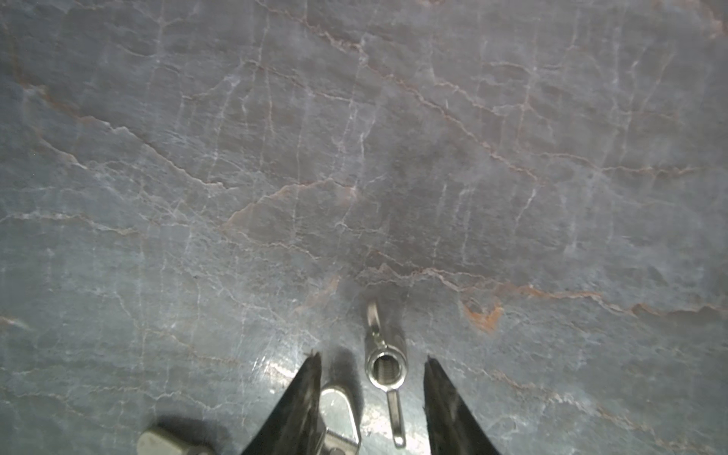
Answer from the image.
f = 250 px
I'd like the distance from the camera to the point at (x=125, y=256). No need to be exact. 119 mm
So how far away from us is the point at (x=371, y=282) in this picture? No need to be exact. 118 mm
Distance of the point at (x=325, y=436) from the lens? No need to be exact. 109 mm
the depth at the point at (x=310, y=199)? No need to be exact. 116 mm
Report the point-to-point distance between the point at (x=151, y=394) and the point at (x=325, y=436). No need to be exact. 89 mm
